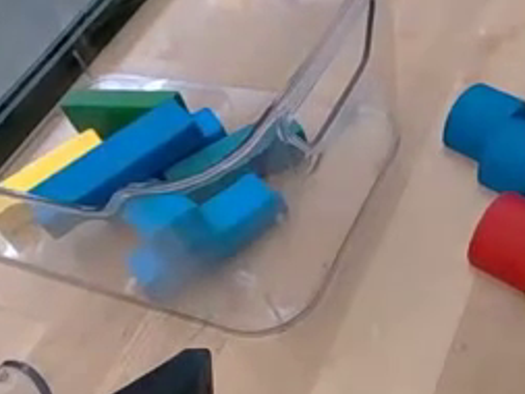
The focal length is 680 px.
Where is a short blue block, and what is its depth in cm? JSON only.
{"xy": [488, 106], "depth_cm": 31.0}
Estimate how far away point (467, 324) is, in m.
0.27
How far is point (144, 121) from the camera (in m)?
0.35
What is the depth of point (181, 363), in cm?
9.9
